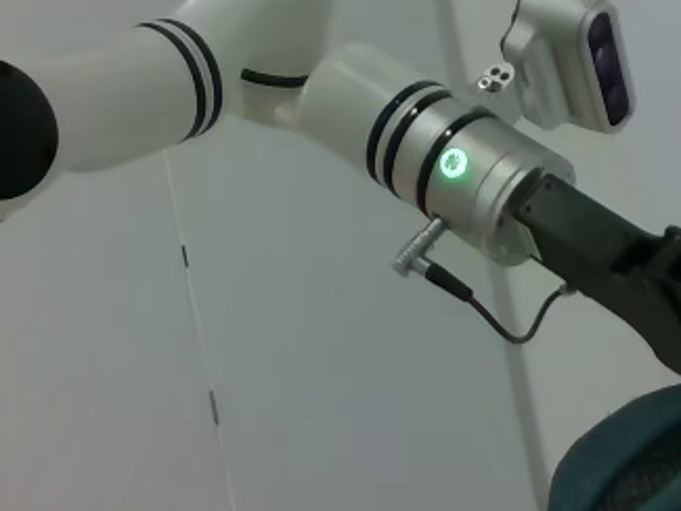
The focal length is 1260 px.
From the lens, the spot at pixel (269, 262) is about 5 feet away.
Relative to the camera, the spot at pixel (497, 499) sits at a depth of 5 feet.
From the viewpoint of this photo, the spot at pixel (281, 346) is 5 feet away.
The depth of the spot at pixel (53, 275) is 5 feet.
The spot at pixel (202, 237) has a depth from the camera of 5 feet.
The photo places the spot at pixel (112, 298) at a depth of 5 feet.
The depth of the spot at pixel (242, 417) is 5 feet.
